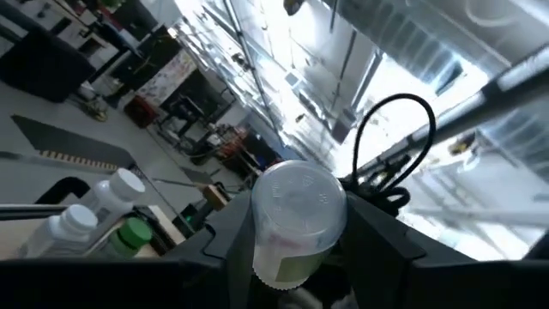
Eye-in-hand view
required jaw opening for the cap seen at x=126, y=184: 47mm.
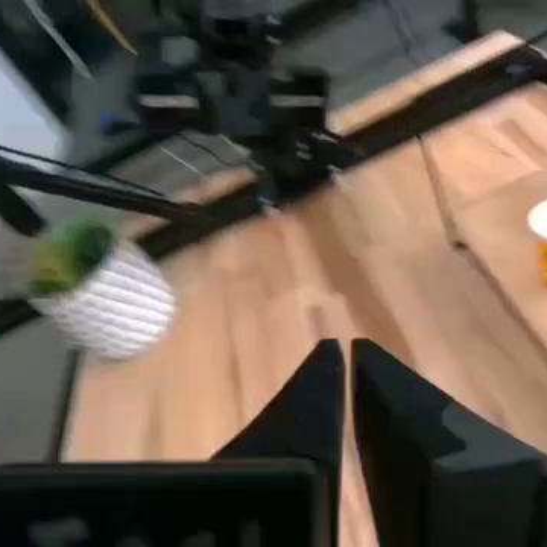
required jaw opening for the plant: 64mm.
